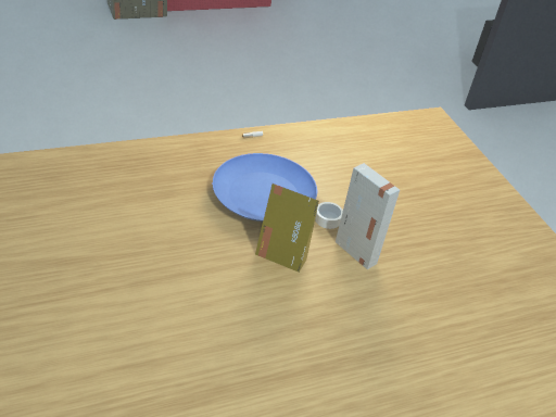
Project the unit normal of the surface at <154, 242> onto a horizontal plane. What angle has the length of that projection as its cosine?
90°.
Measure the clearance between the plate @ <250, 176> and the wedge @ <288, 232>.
3 cm.
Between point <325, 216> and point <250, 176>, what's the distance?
18 cm.
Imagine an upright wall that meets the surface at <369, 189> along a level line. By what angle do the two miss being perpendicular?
89°.
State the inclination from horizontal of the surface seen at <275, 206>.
76°.
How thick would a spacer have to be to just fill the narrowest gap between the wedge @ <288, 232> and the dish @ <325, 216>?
9 cm.
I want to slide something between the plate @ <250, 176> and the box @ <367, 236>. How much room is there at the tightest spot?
7 cm.
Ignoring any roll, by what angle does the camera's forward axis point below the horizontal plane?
41°.
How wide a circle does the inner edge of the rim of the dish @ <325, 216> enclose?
4 cm.
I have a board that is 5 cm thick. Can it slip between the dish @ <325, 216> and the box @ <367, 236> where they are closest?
No.
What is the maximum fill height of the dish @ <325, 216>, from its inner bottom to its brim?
2 cm.
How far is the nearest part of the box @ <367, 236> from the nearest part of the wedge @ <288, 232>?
7 cm.
